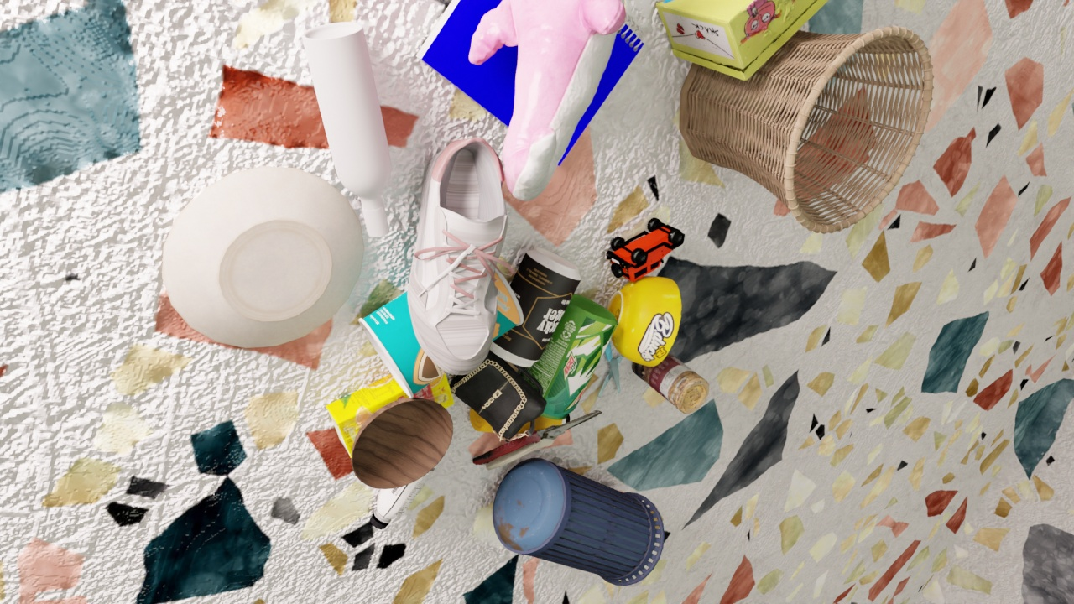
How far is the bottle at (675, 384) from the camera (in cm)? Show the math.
Opposite edges: (634, 363), (693, 412)
Actual size across the view ≈ 10.8 cm
Size in the image = sqrt((693 - 634)^2 + (412 - 363)^2) = 77 px
Focal length ≈ 770 px
Distance from the camera = focal length * actual size / size in the image = 770 * 10.8 / 77 = 108.0 cm
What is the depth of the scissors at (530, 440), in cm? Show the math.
Opposite edges: (474, 464), (600, 411)
Actual size across the view ≈ 17.4 cm
Size in the image = sqrt((600 - 474)^2 + (464 - 411)^2) = 137 px
Distance from the camera = focal length * actual size / size in the image = 770 * 17.4 / 137 = 97.8 cm
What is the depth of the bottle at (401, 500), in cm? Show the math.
Opposite edges: (373, 526), (426, 474)
Actual size across the view ≈ 9.1 cm
Size in the image = sqrt((426 - 373)^2 + (526 - 474)^2) = 74 px
Distance from the camera = focal length * actual size / size in the image = 770 * 9.1 / 74 = 94.7 cm
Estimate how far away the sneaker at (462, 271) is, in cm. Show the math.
Opposite edges: (480, 137), (441, 371)
Actual size across the view ≈ 22.8 cm
Size in the image = sqrt((480 - 441)^2 + (371 - 137)^2) = 237 px
Distance from the camera = focal length * actual size / size in the image = 770 * 22.8 / 237 = 74.1 cm
